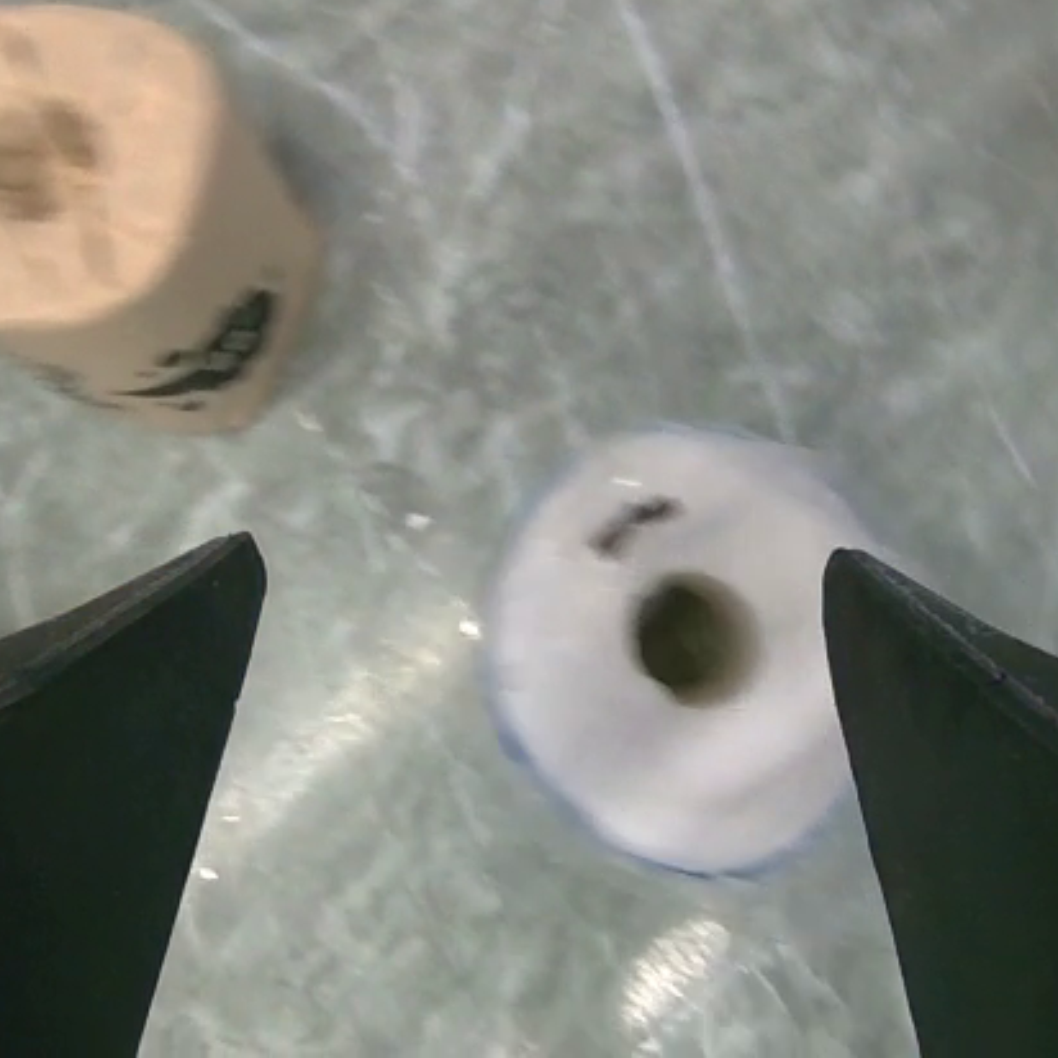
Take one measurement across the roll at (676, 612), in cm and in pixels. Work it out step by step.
True size ≈ 10.8 cm
Endpoints: (653, 862), (694, 432)
Apparent size = √((694 - 653)² + (862 - 432)²) = 432 px
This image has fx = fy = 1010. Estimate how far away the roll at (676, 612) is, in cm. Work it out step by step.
Depth = focal length · true size / apparent size = 1010 · 10.8 / 432 = 25.2 cm
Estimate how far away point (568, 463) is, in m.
0.373
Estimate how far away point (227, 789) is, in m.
0.355
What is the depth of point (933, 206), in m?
0.388
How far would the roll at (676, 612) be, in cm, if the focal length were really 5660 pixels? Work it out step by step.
Depth = focal length · true size / apparent size = 5660 · 10.8 / 432 = 141.5 cm
